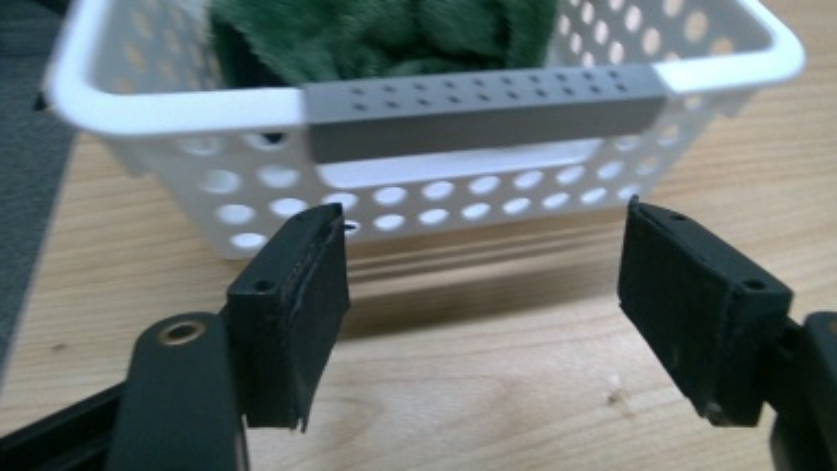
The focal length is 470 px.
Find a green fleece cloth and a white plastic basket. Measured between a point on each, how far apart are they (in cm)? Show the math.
Green fleece cloth: pixel (347, 14), depth ≈ 16.5 cm
White plastic basket: pixel (375, 142), depth ≈ 10.0 cm
Offset in the image plane ≈ 5.7 cm
Depth offset = 16.5 - 10.0 = 6.5 cm
Straight-line distance = sqrt(offset in the image plane^2 + depth offset^2) = sqrt(5.7^2 + 6.5^2) = 8.6 cm
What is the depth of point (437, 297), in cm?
15.9
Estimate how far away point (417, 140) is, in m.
0.102
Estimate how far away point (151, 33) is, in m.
0.138
